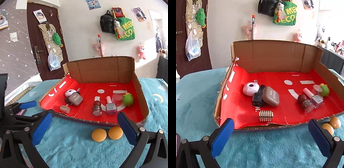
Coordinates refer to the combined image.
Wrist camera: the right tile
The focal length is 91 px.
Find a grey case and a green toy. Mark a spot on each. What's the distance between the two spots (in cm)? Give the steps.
Grey case: at (271, 96), depth ≈ 22.6 cm
Green toy: at (324, 89), depth ≈ 27.2 cm
Difference across the image ≈ 18.4 cm
Depth difference = 27.2 − 22.6 = 4.6 cm
Total distance = √(difference across the image² + depth difference²) = √(18.4² + 4.6²) = 19.0 cm
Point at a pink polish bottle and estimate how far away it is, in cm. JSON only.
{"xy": [314, 98], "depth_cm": 24.9}
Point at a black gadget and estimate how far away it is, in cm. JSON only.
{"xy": [257, 99], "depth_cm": 22.8}
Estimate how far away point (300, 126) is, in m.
0.203
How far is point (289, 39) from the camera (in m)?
1.235
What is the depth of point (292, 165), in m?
0.132
